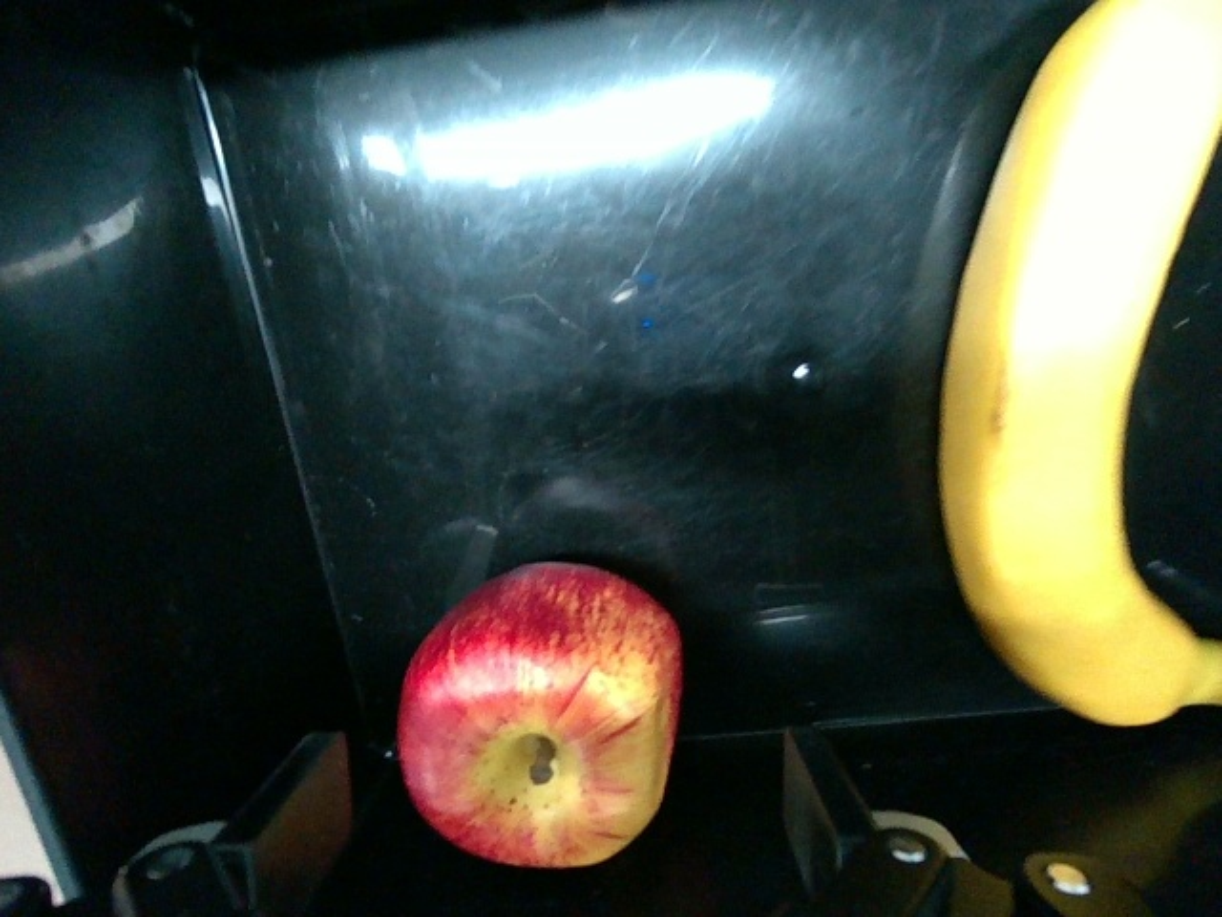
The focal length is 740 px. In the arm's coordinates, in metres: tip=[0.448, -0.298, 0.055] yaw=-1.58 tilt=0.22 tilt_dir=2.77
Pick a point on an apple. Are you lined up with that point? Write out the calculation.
Apple: pixel (541, 692)
Where the gripper would land: (570, 746)
Error right in the image ≈ -0.006 m
Error up in the image ≈ 0.013 m
Image right, in the arm's axes = (cos(yaw), sin(yaw)) = (cos(-1.58), sin(-1.58)) = (-0.009, -1.000)
Image up, in the arm's axes = (-sin(yaw), cos(yaw)) = (1.000, -0.009)
Move = error right × image right + error up × image up = -0.006 × (-0.009, -1.000) + 0.013 × (1.000, -0.009) = (0.013, 0.006) m
New position = tip + move = (0.448, -0.298) + (0.013, 0.006) = (0.461, -0.292) m
Distance to move = √(0.013² + 0.006²) = 0.014 m
Lined up (within 0.02 m)? 0.014 < 0.02, so yes
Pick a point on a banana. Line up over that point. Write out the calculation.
Banana: pixel (1114, 138)
Where the gripper would land: (570, 746)
Error right in the image ≈ 0.115 m
Error up in the image ≈ 0.127 m
Image right, in the arm's axes = (cos(yaw), sin(yaw)) = (cos(-1.58), sin(-1.58)) = (-0.009, -1.000)
Image up, in the arm's axes = (-sin(yaw), cos(yaw)) = (1.000, -0.009)
Move = error right × image right + error up × image up = 0.115 × (-0.009, -1.000) + 0.127 × (1.000, -0.009) = (0.126, -0.116) m
New position = tip + move = (0.448, -0.298) + (0.126, -0.116) = (0.574, -0.414) m
Distance to move = √(0.126² + (-0.116)²) = 0.171 m
Lined up before moving (within 0.02 m)? 0.171 ≥ 0.02, so no
